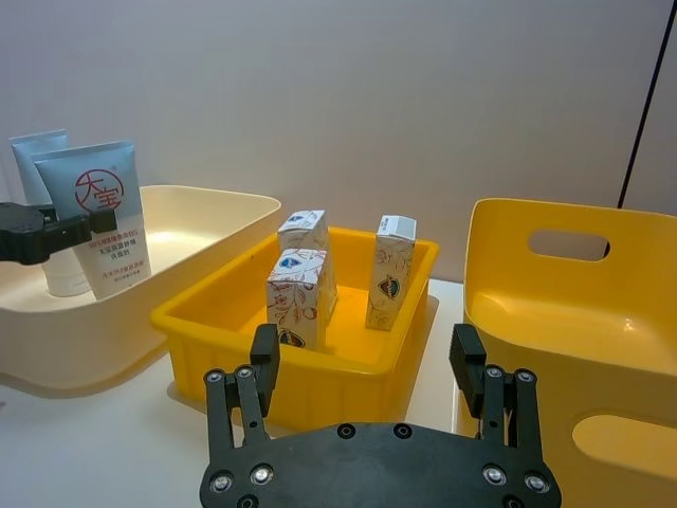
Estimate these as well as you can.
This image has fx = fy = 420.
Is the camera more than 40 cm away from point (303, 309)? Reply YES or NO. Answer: NO.
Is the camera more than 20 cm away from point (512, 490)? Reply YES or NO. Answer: NO.
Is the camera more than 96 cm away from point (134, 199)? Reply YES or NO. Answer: NO.
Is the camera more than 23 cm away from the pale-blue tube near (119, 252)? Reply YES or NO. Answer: YES.
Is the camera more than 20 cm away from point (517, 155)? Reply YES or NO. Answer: YES.
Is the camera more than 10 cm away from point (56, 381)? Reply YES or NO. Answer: YES.
